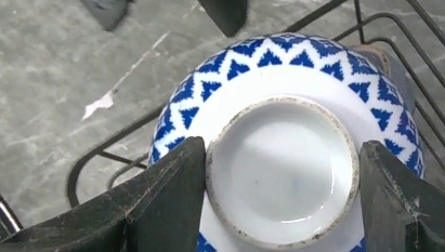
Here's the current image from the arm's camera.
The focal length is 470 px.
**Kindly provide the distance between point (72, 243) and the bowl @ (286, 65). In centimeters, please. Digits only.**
10.6

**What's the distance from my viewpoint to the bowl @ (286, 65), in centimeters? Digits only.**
16.3

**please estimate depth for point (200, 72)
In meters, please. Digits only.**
0.175

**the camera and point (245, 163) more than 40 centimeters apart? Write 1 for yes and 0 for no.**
0

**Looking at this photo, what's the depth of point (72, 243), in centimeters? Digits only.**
7.3

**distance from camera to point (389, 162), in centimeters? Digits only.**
11.4

